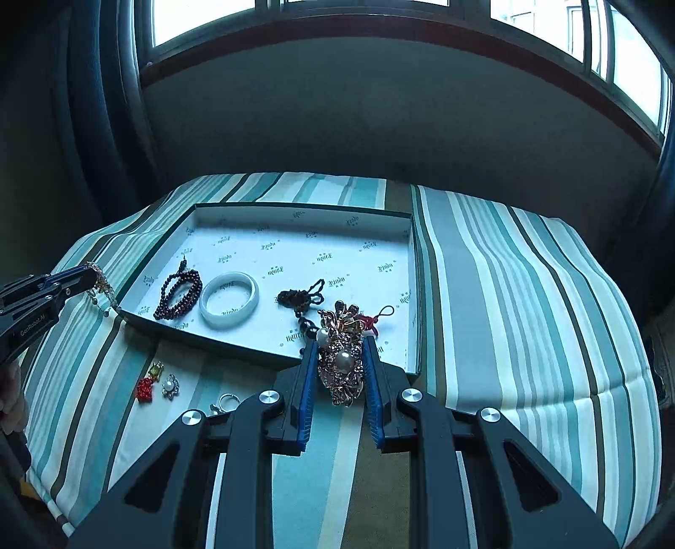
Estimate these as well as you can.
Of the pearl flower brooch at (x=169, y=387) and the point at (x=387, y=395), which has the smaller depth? The point at (x=387, y=395).
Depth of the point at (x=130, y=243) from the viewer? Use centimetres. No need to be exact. 34 cm.
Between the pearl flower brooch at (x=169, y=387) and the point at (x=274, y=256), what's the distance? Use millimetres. 195 mm.
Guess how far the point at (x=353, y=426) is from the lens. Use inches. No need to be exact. 7 in.
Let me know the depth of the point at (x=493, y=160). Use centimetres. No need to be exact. 60 cm.
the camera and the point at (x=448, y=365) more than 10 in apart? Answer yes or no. No.
